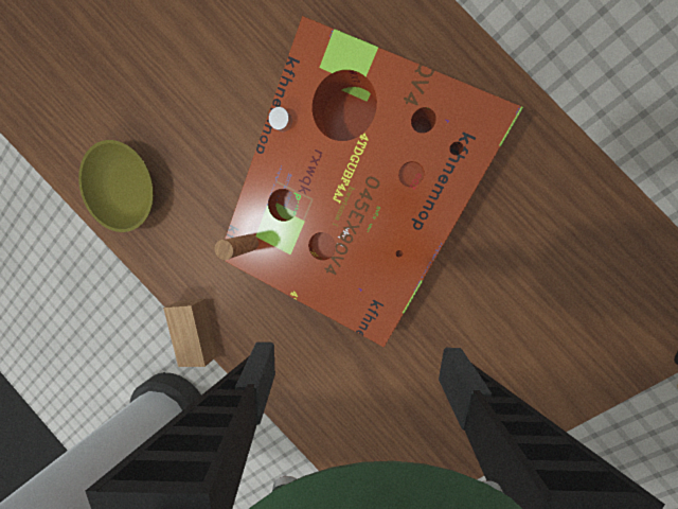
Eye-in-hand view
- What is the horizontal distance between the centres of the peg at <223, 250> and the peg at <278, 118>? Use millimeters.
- 99 mm
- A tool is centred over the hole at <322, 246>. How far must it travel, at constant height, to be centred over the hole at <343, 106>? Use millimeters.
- 103 mm
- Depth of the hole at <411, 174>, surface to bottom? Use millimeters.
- 5 mm
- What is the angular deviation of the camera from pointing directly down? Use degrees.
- 16 deg
